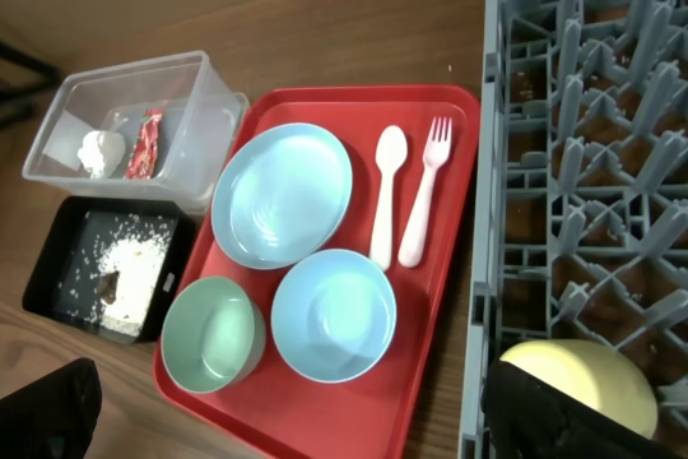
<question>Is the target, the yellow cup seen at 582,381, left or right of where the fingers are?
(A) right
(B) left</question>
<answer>A</answer>
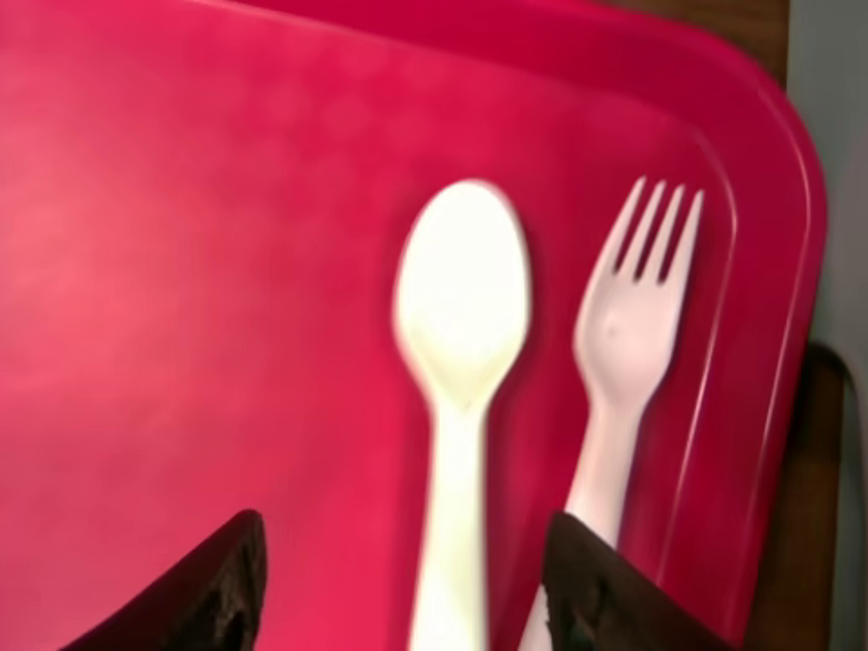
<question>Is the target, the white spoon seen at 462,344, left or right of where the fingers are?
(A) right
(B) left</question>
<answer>A</answer>
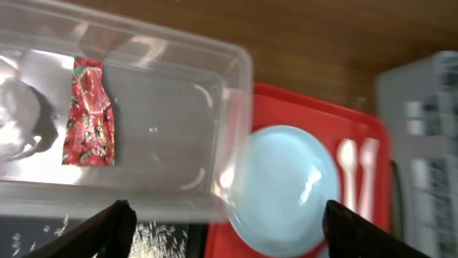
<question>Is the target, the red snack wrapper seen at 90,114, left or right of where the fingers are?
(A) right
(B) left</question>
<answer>B</answer>
